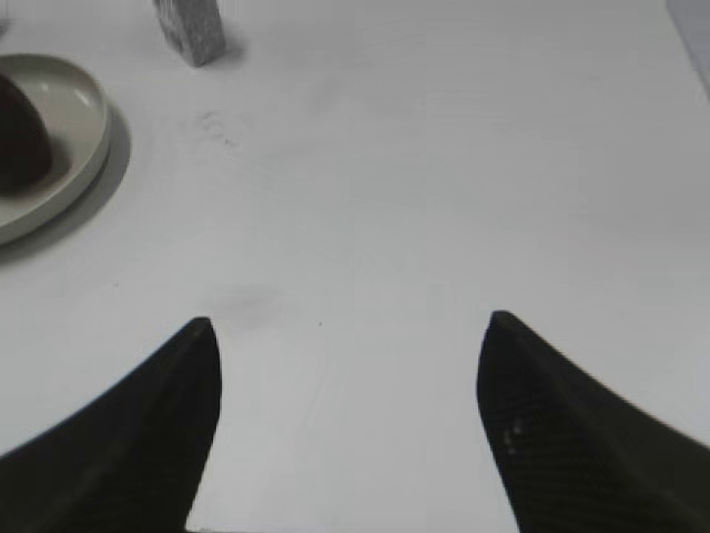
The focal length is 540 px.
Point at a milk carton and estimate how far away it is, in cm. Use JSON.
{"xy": [190, 29], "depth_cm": 45.9}
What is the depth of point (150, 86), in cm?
49.5
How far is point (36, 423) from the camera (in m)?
0.308
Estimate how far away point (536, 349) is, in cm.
10.0
